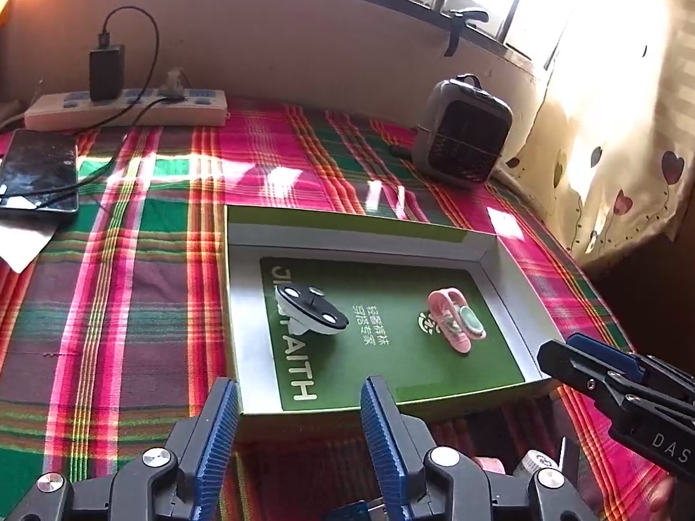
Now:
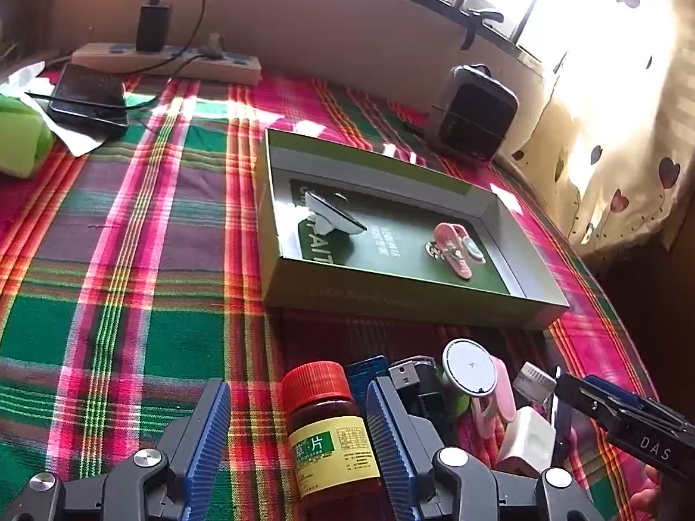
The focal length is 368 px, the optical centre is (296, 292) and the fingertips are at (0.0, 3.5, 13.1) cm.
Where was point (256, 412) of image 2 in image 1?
out of view
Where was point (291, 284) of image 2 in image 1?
[259, 428]
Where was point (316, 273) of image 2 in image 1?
[287, 419]
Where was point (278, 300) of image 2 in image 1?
[249, 438]
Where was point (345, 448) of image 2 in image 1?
out of view
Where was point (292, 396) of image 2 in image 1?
out of view
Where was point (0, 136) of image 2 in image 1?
out of view
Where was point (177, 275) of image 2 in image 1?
[139, 414]
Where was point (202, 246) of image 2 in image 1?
[164, 372]
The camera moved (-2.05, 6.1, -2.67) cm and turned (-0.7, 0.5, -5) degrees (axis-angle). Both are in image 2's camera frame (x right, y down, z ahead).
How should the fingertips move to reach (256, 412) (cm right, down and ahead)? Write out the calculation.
Same point in image 1: out of view, so can't triangulate
Depth by eye: about 15.5 cm
Right of the camera: about -1.8 cm
Down from the camera: about 5.3 cm
Offset = (right, down, depth) - fingertips = (-1.8, 5.3, 15.5) - (0.0, 3.5, 13.1) = (-1.8, 1.8, 2.4) cm
If I closed now, would that point be between the fingertips? no
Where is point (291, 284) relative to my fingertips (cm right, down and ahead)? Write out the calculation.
Same point in image 1: (259, 428)
Lens distortion: small
Corrected for the turn = (259, 428) rotated by (0.7, -0.5, 5) degrees = (244, 419)
Shift in y = 419 - 284 = 135 px
Pixels from centre = 419 - 292 = 127 px
Depth = (focal length * move down - pixels from centre * move ahead) / shift = (368 * 6.1 - 127 * (-2.67)) / 135 = (2244.8 - (-339.09)) / 135 = 2583.89 / 135 = 19.1 cm
Right of the camera = (x - centre x) * depth / focal length = (291 - 296) * 19.1 / 368 = -0.3 cm
Down from the camera = (y - centre y) * depth / focal length = (284 - 292) * 19.1 / 368 = -0.4 cm
Offset = (right, down, depth) - fingertips = (-0.3, -0.4, 19.1) - (0.0, 3.5, 13.1) = (-0.3, -3.9, 6.0) cm
If I closed now, would that point be between the fingertips? no
